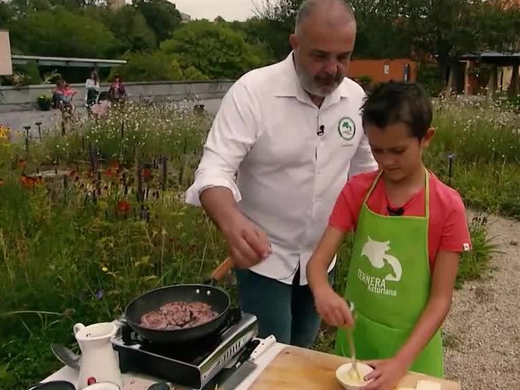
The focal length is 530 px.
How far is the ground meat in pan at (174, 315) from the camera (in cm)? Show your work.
Endpoints: (140, 320), (219, 313)
Actual span ~ 22.7 cm
Apparent span = sqrt((219 - 140)**2 + (320 - 313)**2) = 79 px
Depth = focal length * actual span / apparent span = 530 * 22.7 / 79 = 152.3 cm
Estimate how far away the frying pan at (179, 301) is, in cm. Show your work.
Endpoints: (124, 311), (232, 266)
Actual span ~ 35.2 cm
Apparent span = sqrt((232 - 124)**2 + (311 - 266)**2) = 117 px
Depth = focal length * actual span / apparent span = 530 * 35.2 / 117 = 159.5 cm
